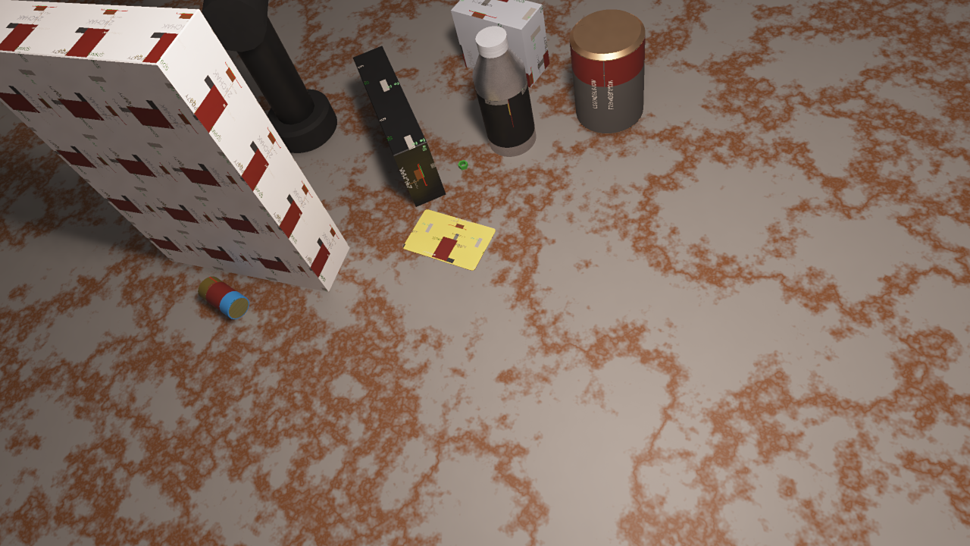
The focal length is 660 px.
What's the distance from my viewpoint to the box at (167,136)? Answer: 0.510 m
Camera-to-card at (449,240) range? Answer: 0.690 m
Checking: how far is the card at (449,240) from the bottle at (503,94)? Answer: 0.157 m
distance the box at (167,136) and the can at (608,70) Answer: 0.402 m
